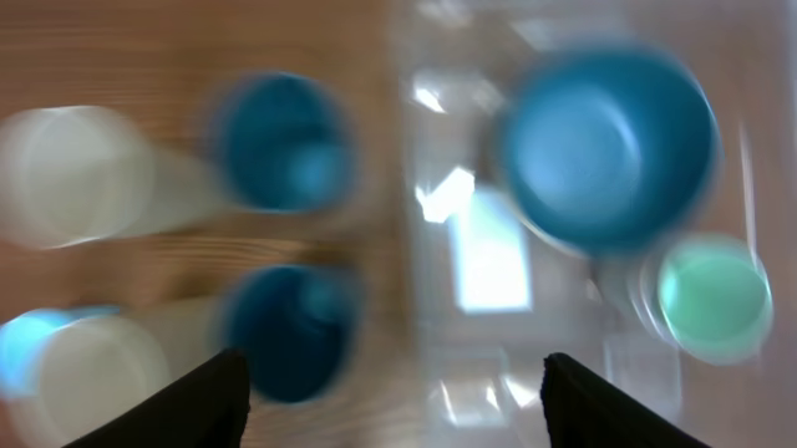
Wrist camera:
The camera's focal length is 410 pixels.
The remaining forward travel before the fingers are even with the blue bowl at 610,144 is 11.1 inches.
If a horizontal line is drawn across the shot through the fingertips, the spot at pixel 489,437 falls below it.
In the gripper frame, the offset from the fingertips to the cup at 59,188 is 10.3 inches to the left, 1.5 inches down and 8.5 inches forward.
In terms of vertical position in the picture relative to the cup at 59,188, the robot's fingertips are further down.
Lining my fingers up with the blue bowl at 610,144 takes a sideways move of 7.3 inches to the right.
